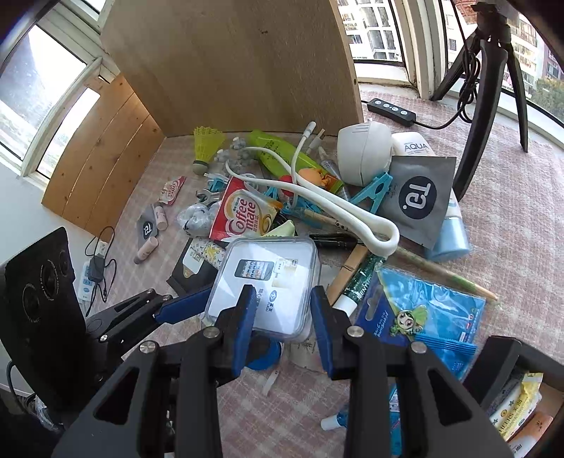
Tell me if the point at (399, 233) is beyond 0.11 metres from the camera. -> Yep
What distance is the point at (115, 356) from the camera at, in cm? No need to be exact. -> It's 10 centimetres away.
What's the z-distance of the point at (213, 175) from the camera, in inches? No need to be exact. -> 11 inches from the camera.
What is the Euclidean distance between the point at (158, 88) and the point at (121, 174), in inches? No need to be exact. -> It comes to 11 inches.
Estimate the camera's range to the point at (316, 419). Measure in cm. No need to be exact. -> Around 15 centimetres.
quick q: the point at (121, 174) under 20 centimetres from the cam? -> Nope
